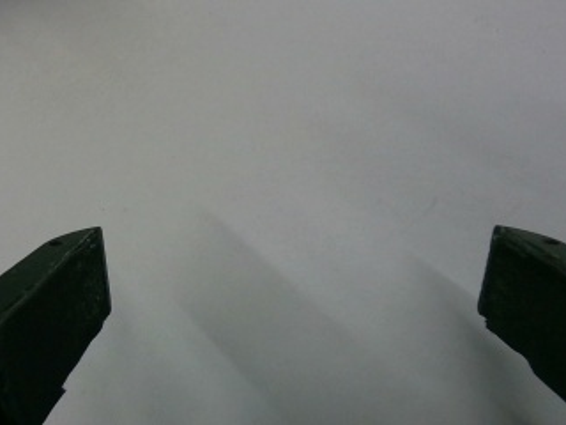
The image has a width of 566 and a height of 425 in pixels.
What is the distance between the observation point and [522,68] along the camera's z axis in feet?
0.49

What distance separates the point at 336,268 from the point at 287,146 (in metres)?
0.05

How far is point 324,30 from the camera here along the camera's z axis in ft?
0.56

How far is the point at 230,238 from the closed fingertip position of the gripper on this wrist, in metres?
0.03

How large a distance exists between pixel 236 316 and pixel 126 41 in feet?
0.48

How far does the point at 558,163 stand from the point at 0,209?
0.20 metres

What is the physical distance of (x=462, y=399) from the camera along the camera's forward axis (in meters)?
0.10

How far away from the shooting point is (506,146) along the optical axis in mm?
136

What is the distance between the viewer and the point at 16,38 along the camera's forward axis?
7.64 inches

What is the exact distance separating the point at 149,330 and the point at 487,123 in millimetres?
135

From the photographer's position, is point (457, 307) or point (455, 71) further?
point (455, 71)

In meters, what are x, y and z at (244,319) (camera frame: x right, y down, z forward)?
(-0.012, 0.032, 0.116)

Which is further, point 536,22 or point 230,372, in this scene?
point 536,22

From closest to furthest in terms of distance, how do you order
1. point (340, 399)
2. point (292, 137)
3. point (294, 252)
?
point (340, 399) < point (294, 252) < point (292, 137)

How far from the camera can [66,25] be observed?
194 mm

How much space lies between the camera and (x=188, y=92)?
0.16m

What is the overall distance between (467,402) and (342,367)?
0.03 m

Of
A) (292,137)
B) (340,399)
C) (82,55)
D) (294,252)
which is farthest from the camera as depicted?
(82,55)

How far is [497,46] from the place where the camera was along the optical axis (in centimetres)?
15.7

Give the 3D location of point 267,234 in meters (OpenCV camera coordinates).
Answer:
(-0.005, 0.007, 0.128)

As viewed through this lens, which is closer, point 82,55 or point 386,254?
point 386,254

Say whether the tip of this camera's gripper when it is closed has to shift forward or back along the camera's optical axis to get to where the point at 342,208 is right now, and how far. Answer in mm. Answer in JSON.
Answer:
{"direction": "forward", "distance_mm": 18}

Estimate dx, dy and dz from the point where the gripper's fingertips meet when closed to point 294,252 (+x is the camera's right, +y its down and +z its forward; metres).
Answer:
(0.002, 0.006, 0.012)

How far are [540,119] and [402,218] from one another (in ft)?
0.21

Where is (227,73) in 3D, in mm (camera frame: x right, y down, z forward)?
(-24, -60, 165)

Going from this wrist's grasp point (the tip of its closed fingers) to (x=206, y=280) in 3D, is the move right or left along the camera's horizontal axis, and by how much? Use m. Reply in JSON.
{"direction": "left", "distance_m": 0.026}

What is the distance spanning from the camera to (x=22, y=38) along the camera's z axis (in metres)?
0.19
